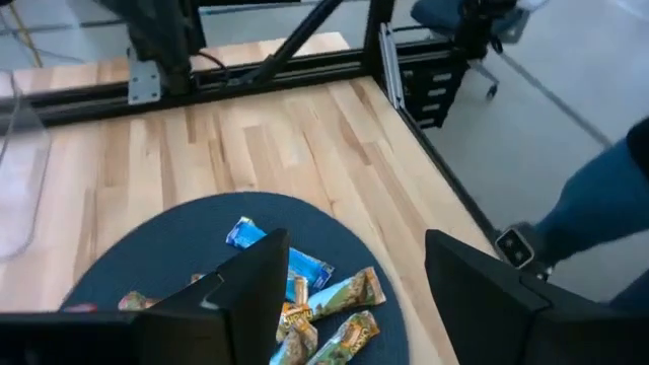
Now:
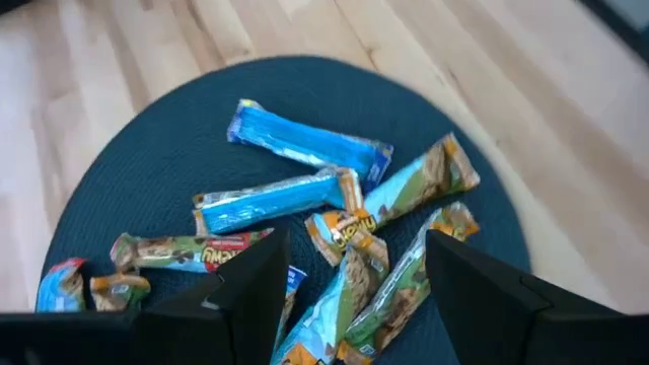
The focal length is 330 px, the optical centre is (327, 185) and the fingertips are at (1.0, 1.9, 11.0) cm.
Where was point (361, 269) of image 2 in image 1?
[297, 345]
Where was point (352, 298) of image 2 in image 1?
[288, 363]
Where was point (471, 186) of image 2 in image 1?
[379, 302]
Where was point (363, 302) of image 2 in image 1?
out of view
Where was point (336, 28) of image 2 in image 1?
[313, 183]
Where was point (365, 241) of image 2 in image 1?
[303, 326]
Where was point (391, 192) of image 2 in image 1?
[327, 296]
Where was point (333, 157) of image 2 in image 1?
[294, 267]
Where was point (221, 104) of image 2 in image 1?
[226, 217]
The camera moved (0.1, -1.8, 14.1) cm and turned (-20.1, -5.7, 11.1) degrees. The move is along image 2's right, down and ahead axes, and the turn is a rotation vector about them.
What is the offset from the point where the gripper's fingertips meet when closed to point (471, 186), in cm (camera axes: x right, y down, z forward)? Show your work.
In image 1: (379, 302)
Lens distortion: small
Corrected for the turn = (379, 302) rotated by (20.1, 5.7, -11.1) degrees = (420, 169)
Shift in x = 420 - 471 = -51 px
Pixels from centre = 420 - 327 = 93 px
Depth = (focal length · move right - pixels from centre · move ahead) / shift = (330 · 0.1 - 93 · 14.1) / (-51) = (33 - 1311.3) / (-51) = -1278.3 / (-51) = 25.1 cm
Right of the camera = (x - centre x) · depth / focal length = (471 - 327) · 25.1 / 330 = 11.0 cm
Down from the camera = (y - centre y) · depth / focal length = (186 - 185) · 25.1 / 330 = 0.1 cm
Offset = (right, down, depth) - fingertips = (11.0, 0.1, 25.1) - (1.0, 1.9, 11.0) = (10.0, -1.8, 14.1) cm
Between the fingers? no
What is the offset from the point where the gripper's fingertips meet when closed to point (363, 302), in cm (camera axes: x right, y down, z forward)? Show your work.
In image 1: out of view, so can't triangulate
Depth ≈ 21.6 cm
Right of the camera = (x - centre x) · depth / focal length = (363 - 327) · 21.6 / 330 = 2.4 cm
Down from the camera = (y - centre y) · depth / focal length = (302 - 185) · 21.6 / 330 = 7.7 cm
Offset = (right, down, depth) - fingertips = (2.4, 7.7, 21.6) - (1.0, 1.9, 11.0) = (1.4, 5.8, 10.6) cm
Between the fingers? no
